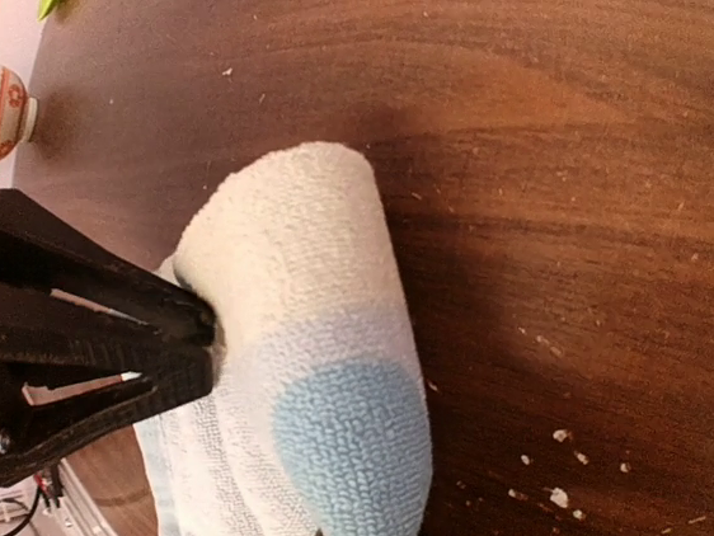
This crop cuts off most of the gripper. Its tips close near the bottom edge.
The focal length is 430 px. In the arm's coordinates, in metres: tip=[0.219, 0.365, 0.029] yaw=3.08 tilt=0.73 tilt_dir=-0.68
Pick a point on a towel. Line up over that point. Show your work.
Towel: at (306, 441)
Where the gripper would land: (412, 501)
Gap right in the picture: about 0.002 m
Gap up in the picture: about 0.030 m
Picture right, in the arm's axes = (cos(yaw), sin(yaw)) = (cos(3.08), sin(3.08)) = (-0.998, 0.062)
Picture up, in the arm's axes = (-sin(yaw), cos(yaw)) = (-0.062, -0.998)
Move = gap right * picture right + gap up * picture up = 0.002 * (-0.998, 0.062) + 0.030 * (-0.062, -0.998) = (-0.004, -0.030) m
Goal = tip + move = (0.219, 0.365) + (-0.004, -0.030) = (0.215, 0.335) m
Length of the move = sqrt((-0.004)^2 + (-0.030)^2) = 0.030 m
Already lined up (within 0.02 m)? 0.030 >= 0.02, so no
